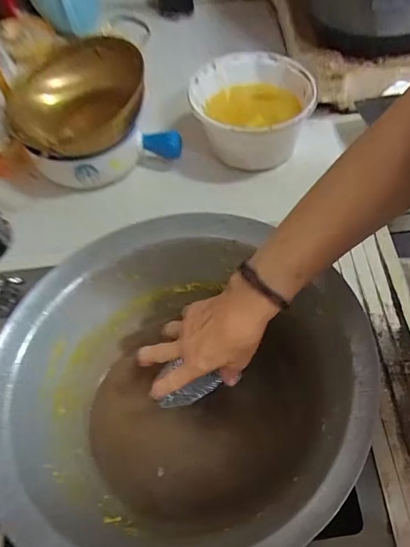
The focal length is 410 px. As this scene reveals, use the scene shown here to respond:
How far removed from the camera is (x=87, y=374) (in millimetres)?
511

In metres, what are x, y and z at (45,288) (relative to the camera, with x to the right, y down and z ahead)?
(-0.169, 0.032, 0.487)

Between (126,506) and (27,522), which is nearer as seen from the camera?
(27,522)

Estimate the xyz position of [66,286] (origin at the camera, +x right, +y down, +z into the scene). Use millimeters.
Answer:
(-147, 29, 490)

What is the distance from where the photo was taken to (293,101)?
2.058ft

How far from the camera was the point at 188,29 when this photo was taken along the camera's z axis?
2.958 feet

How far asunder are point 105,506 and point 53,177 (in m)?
0.428

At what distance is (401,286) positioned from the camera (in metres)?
0.464

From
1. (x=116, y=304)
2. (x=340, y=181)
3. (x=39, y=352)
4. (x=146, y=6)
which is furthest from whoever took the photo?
(x=146, y=6)

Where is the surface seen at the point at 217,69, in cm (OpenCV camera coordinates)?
(3.0, -25.4, 63.9)

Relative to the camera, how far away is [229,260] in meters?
0.490

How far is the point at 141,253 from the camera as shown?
1.691ft

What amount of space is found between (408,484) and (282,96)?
53.8cm

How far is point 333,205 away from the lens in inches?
13.12

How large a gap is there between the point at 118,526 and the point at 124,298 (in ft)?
0.872

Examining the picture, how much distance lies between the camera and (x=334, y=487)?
29.8 cm

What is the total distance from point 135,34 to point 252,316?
46.9 cm

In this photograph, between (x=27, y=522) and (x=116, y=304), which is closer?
(x=27, y=522)

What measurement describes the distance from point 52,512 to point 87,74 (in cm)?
55.3

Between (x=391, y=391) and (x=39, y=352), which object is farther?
(x=39, y=352)

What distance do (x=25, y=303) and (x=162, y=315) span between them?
0.158 metres

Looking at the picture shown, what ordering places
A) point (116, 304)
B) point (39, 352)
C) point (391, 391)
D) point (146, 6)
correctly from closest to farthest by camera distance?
point (391, 391), point (39, 352), point (116, 304), point (146, 6)

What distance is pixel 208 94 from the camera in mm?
653
